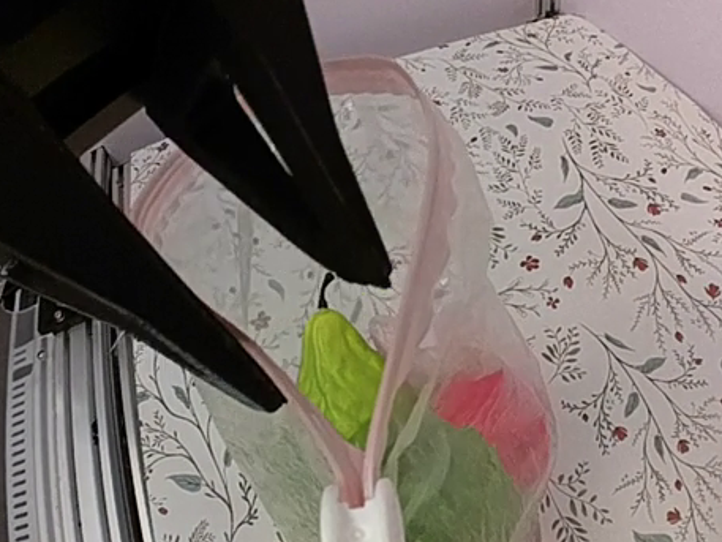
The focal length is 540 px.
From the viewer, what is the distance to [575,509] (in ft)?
1.10

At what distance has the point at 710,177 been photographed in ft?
1.61

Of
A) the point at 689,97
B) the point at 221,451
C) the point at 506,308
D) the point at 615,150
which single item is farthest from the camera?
the point at 689,97

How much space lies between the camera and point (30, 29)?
66mm

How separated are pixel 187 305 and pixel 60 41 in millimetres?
50

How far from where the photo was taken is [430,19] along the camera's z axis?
2.452 feet

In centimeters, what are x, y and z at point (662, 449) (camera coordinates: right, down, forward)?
(22.7, 13.5, 34.7)

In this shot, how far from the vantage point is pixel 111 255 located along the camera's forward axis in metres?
0.08

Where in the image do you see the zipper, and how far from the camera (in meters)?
(362, 531), 0.083 meters

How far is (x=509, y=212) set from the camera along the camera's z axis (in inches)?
20.09

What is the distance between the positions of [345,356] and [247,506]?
189 millimetres

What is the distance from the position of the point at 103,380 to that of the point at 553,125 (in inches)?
21.71

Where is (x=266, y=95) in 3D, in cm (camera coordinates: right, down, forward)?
(-1.8, -3.4, 9.9)

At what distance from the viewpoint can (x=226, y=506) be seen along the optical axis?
38.3 centimetres

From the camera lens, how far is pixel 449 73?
0.67 m

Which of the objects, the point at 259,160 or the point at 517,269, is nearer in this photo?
the point at 259,160

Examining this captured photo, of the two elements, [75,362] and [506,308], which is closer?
[506,308]

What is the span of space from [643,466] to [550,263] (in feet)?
0.65
